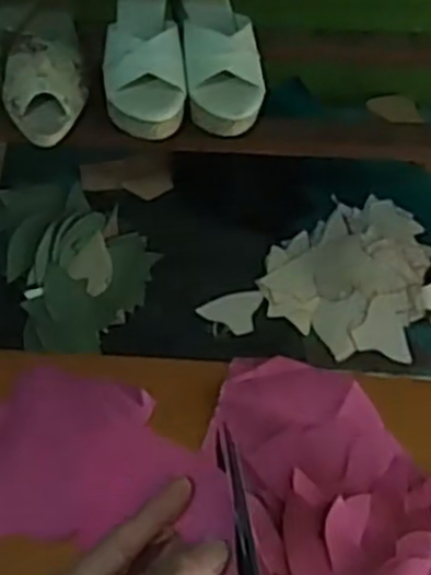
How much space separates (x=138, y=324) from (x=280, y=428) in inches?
9.56

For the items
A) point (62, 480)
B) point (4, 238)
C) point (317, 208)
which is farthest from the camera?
point (317, 208)

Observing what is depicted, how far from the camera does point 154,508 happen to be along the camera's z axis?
0.432 meters

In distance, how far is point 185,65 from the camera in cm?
85.4

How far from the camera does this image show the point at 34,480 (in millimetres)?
785

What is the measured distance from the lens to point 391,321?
1024 millimetres

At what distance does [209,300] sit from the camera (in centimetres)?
103.3

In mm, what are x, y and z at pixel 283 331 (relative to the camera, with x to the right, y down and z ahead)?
(79, 51, 1025)

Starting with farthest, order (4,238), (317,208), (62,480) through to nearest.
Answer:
(317,208), (4,238), (62,480)

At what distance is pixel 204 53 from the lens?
849mm

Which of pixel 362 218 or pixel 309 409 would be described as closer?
pixel 309 409

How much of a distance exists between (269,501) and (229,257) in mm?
366

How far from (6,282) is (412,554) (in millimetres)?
516

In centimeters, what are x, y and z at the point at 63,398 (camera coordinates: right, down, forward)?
(-15.3, 11.1, 84.4)

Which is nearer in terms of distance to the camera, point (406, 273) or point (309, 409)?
point (309, 409)

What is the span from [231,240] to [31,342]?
29.3 cm

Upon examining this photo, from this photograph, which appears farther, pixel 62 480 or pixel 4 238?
pixel 4 238

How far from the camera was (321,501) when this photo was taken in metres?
0.798

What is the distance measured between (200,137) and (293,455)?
1.090ft

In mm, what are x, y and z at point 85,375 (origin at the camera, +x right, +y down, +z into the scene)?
(-134, 90, 867)

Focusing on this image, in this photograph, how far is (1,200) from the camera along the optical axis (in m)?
0.989

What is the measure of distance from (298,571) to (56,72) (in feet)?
1.715

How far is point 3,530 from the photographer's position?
0.762 m
